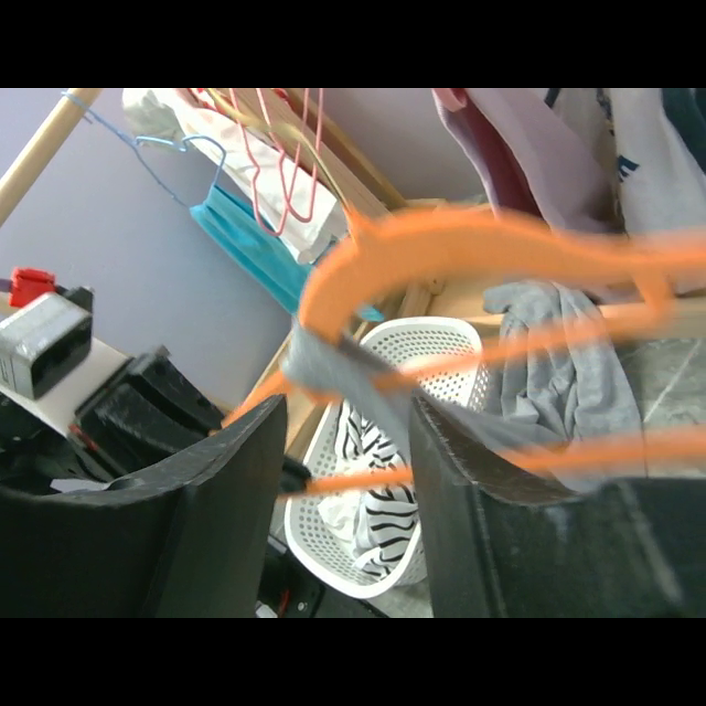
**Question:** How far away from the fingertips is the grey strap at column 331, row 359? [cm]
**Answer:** It's 3.7 cm.

